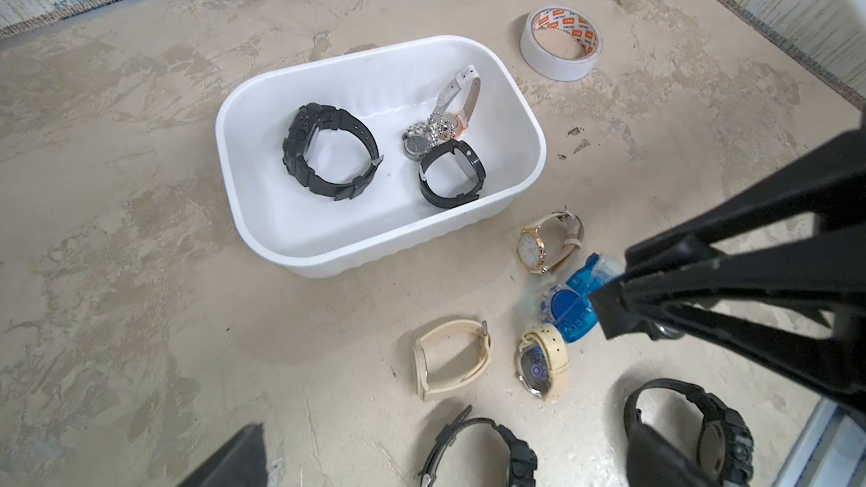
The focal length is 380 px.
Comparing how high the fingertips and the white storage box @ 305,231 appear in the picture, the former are lower.
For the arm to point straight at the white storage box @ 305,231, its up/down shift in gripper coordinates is 2 in down.
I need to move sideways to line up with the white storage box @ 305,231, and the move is 5 in left.
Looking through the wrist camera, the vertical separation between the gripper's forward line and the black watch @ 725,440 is 6 in down.
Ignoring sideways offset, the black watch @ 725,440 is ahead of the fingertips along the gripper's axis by 4 in.
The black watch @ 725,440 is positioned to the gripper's right.
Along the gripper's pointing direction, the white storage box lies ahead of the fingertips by 9 in.
